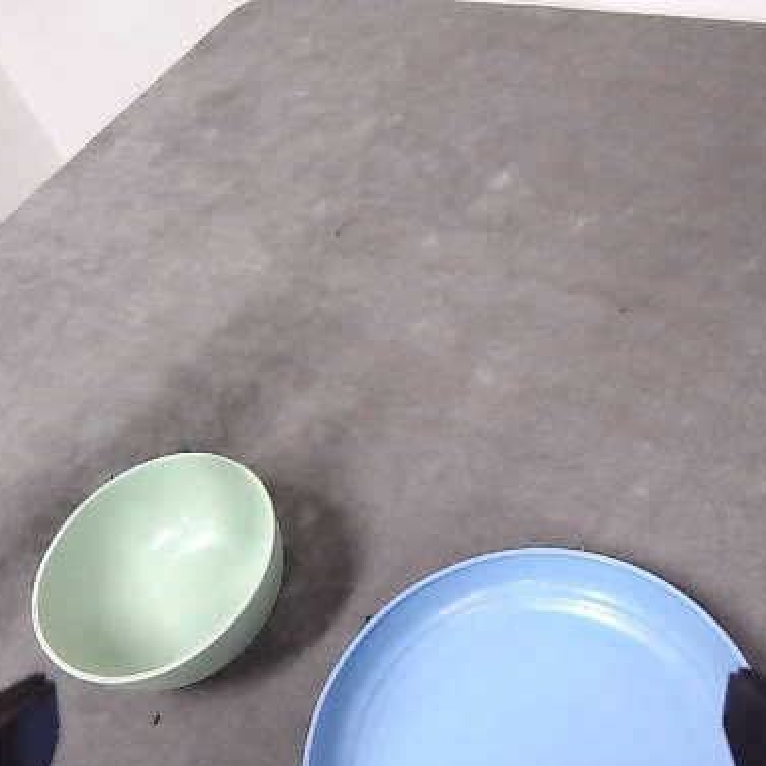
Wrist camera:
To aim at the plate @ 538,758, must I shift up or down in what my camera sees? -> It's down.
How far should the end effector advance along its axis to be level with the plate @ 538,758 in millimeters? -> Approx. 229 mm.
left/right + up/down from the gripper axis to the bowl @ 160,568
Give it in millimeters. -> The gripper should go 134 mm left and 168 mm down.
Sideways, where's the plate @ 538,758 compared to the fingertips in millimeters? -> That's 65 mm right.
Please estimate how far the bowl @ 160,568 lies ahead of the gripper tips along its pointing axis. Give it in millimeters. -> 375 mm or so.
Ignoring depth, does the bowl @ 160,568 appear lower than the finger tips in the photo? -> No.
